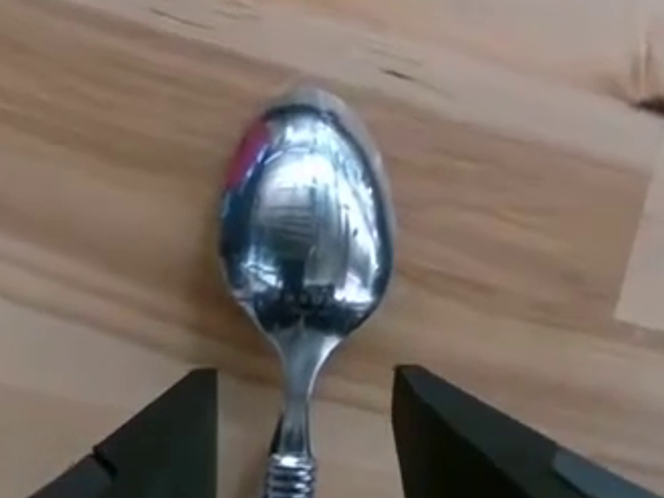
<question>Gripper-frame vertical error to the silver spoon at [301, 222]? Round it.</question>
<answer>up by 0.02 meters</answer>
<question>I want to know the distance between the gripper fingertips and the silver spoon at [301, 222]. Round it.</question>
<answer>roughly 0.03 meters</answer>
